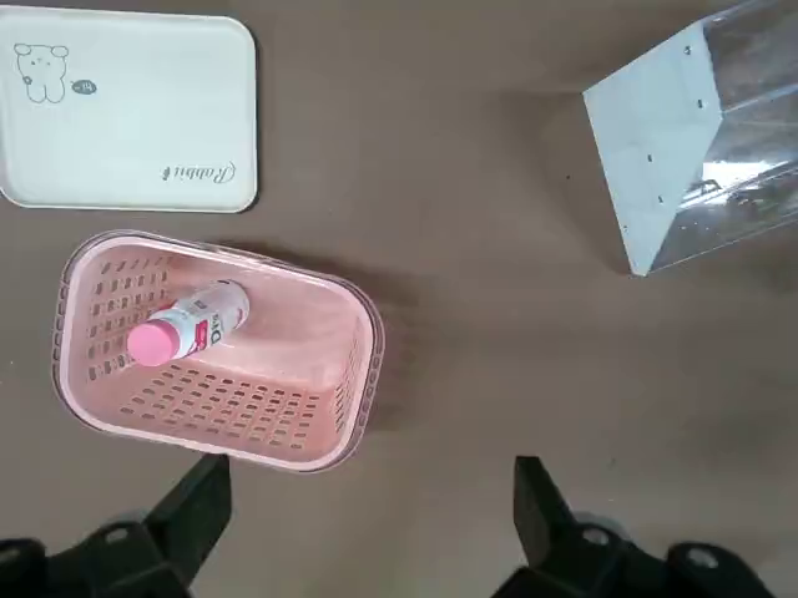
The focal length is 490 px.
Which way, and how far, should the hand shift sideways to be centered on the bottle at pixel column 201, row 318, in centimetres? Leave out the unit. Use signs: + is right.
-18.9
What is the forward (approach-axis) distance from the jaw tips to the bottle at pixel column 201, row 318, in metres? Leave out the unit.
0.307
